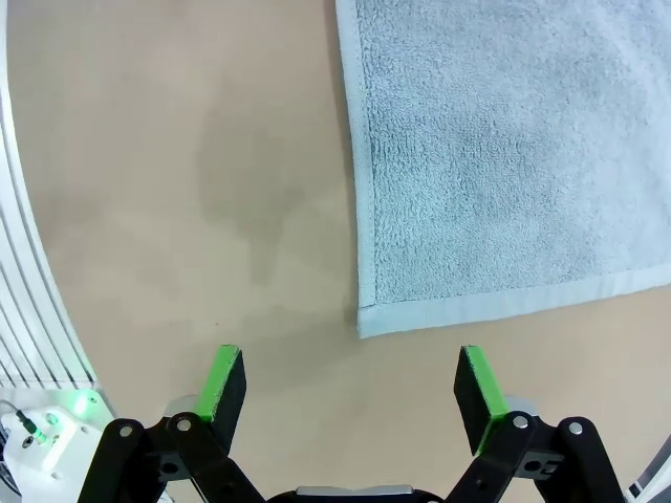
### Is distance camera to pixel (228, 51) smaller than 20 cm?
Yes

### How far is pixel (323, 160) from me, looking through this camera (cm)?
15.2

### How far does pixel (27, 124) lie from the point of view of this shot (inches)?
5.0

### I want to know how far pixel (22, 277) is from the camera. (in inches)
11.6

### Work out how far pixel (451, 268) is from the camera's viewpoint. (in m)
0.178

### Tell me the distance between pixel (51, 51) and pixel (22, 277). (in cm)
29.0

